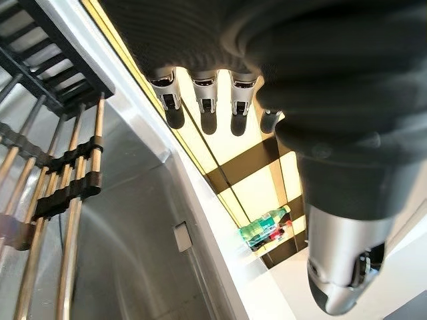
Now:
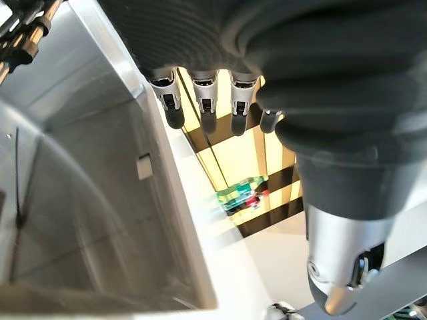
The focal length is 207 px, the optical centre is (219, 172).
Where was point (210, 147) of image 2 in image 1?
[230, 187]
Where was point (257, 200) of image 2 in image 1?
[281, 231]
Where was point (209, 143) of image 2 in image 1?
[228, 183]
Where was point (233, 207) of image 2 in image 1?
[258, 242]
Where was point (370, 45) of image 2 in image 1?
on the gripper
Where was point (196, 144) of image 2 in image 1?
[216, 185]
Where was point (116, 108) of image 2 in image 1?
[146, 173]
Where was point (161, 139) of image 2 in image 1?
[194, 205]
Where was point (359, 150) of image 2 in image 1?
on the gripper
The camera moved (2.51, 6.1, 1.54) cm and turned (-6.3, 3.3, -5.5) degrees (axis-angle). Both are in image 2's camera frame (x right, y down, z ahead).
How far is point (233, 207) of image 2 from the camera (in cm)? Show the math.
Same point in image 1: (258, 242)
Lens distortion: small
With the camera's turn undone = (258, 242) rotated by (6.3, -3.3, 5.5) degrees = (239, 220)
Disparity in y = 220 − 207 = 13 px
Pixels from centre = 220 − 172 = 48 px
Depth = (focal length × move down − pixels from centre × move ahead) / disparity = (207 × 6.1 − 48 × 1.54) / 13 = (1262.7 − 73.92) / 13 = 1188.78 / 13 = 91.4 cm
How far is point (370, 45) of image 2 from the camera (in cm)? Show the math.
Same point in image 1: it moves with the camera, so can't triangulate
Depth ≈ 4.0 cm
